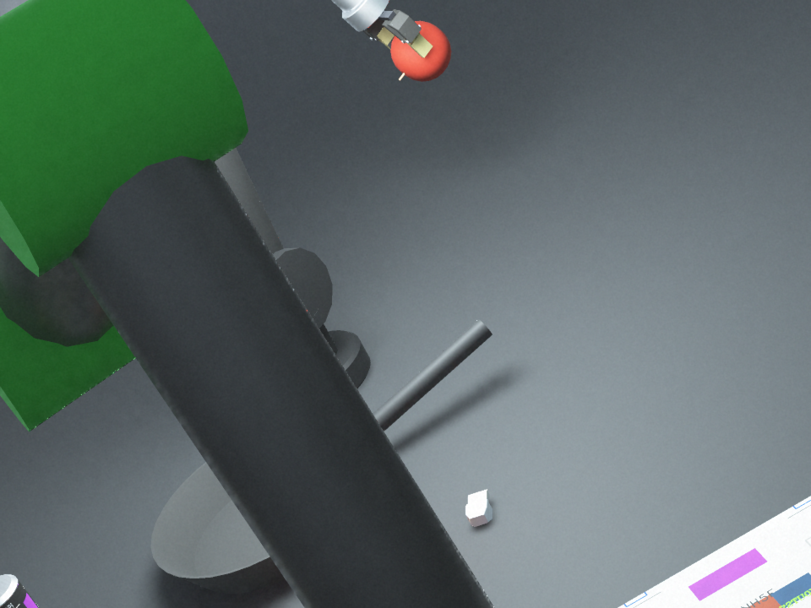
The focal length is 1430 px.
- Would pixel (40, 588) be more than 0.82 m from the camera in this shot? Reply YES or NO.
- YES
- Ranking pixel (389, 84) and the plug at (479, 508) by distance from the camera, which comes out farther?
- Pixel (389, 84)
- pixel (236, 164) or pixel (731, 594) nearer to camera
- Pixel (731, 594)
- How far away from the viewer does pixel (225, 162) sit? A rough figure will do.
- 1.5 m
